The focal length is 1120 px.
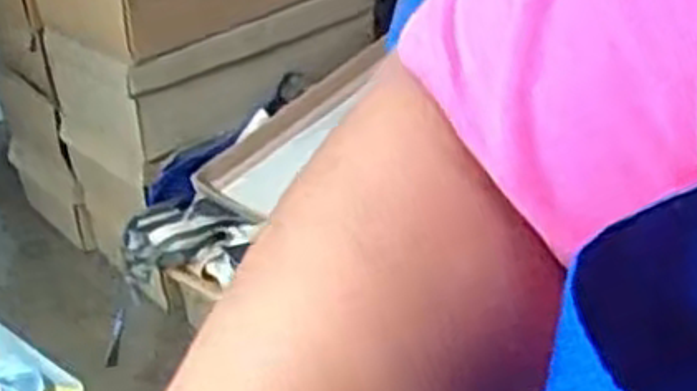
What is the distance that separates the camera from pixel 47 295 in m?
1.230

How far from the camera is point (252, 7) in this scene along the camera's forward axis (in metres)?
1.135

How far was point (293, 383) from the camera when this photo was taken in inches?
10.28

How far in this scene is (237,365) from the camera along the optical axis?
27.0 centimetres

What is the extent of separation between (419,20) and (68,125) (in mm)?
958

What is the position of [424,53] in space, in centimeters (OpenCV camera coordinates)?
(2.1, -3.9, 31.1)

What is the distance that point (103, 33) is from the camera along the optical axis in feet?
3.534

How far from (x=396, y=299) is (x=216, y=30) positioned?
872mm

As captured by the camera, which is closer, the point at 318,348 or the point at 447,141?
the point at 318,348

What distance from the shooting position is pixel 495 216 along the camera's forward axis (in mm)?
289

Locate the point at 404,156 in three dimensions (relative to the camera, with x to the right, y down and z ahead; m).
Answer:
(0.014, -0.010, 0.292)

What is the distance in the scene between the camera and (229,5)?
111.4 centimetres

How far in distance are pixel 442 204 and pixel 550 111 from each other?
3.7 centimetres

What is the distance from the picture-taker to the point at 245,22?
1135 mm

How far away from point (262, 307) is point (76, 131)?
0.979m

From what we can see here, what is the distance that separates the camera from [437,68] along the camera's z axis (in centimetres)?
30.2

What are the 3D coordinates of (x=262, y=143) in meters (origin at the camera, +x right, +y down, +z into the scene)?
(-0.089, -0.053, 1.141)

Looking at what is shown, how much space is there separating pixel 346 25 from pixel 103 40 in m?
0.273

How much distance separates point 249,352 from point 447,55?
95 millimetres
